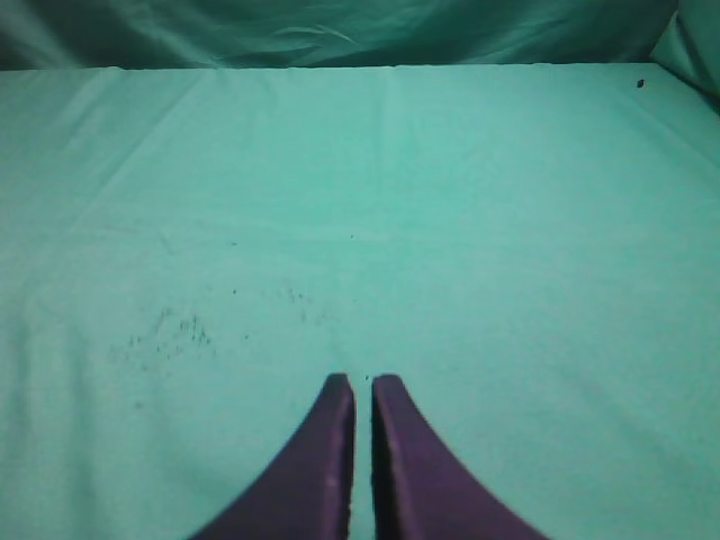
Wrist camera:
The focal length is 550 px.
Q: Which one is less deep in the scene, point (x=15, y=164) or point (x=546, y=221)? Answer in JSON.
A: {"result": "point (x=546, y=221)"}
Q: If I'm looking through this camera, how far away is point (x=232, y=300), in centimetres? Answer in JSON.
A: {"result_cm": 34.7}
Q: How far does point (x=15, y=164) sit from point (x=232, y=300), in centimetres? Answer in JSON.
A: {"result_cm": 31.3}
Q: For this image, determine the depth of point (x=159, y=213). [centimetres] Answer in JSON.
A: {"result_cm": 43.4}
